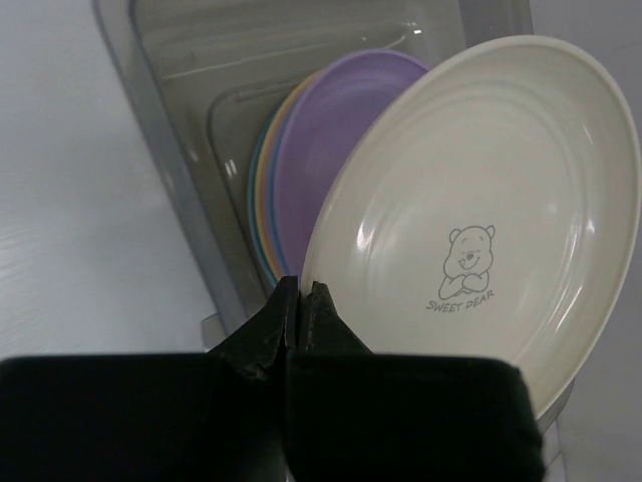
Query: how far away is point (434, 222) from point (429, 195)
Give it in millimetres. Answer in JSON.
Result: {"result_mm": 13}
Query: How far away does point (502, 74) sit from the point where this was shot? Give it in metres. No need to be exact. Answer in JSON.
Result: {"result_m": 0.15}
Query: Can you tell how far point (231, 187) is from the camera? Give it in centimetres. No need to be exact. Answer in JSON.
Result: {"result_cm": 27}
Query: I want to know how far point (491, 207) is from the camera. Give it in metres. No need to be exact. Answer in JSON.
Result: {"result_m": 0.18}
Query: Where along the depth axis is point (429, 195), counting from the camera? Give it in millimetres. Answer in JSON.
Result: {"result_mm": 165}
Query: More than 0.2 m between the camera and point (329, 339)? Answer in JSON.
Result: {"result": false}
